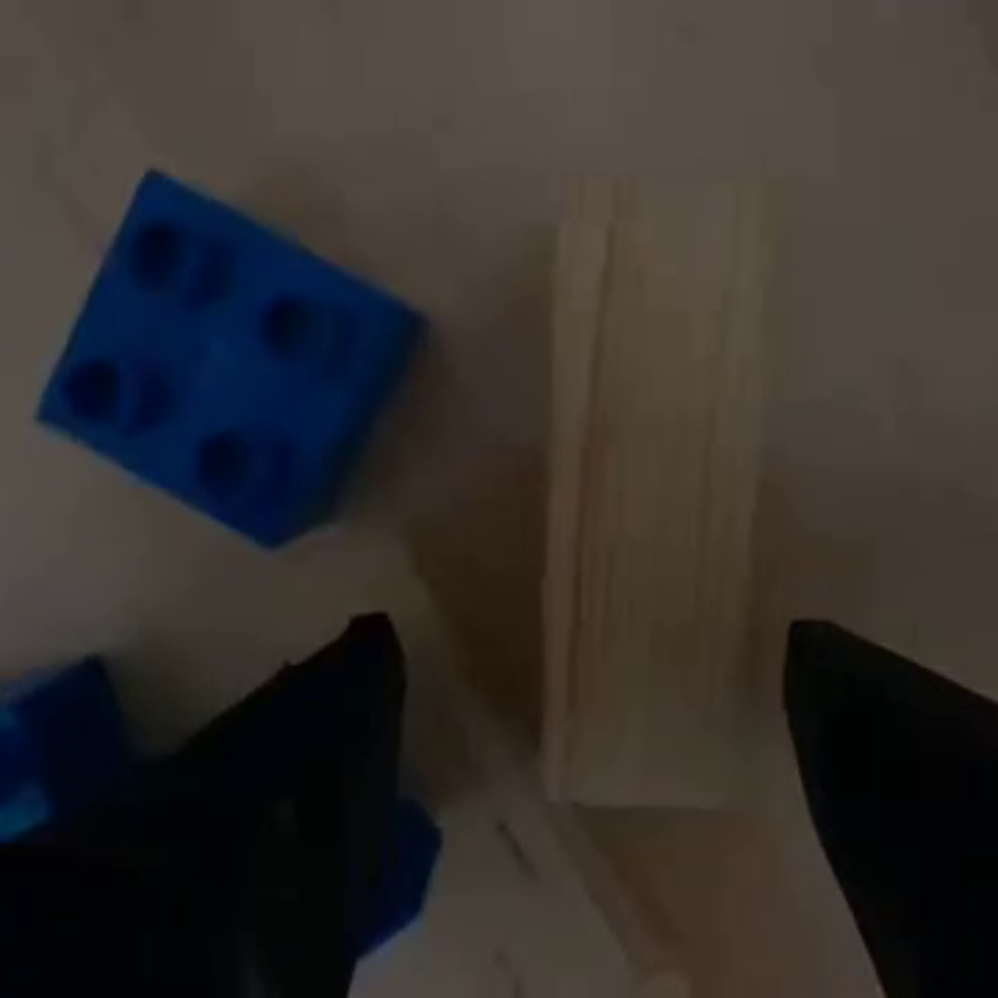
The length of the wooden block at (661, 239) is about 8 cm.
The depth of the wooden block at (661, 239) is 11 cm.
